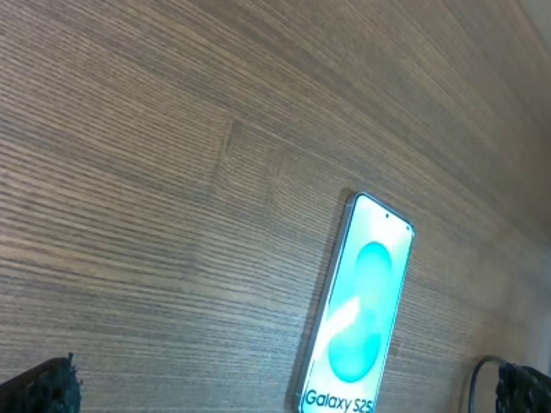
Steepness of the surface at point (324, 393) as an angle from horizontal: 3°
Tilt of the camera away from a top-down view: 39°
